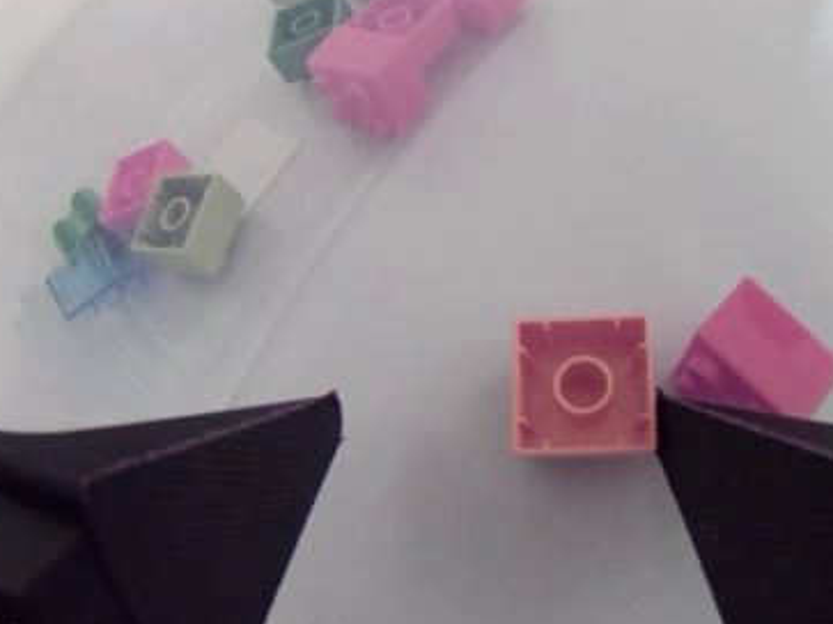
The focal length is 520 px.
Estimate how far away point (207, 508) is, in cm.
6.2
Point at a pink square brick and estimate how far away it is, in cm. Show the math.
Pixel: (579, 356)
Edge pixels: (513, 389), (650, 384)
Apparent size = sqrt((650 - 513)^2 + (389 - 384)^2) = 137 px
Actual size: about 3.1 cm
Distance = focal length * actual size / apparent size = 520 * 3.1 / 137 = 11.8 cm
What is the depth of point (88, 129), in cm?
24.3
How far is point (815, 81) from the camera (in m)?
0.160
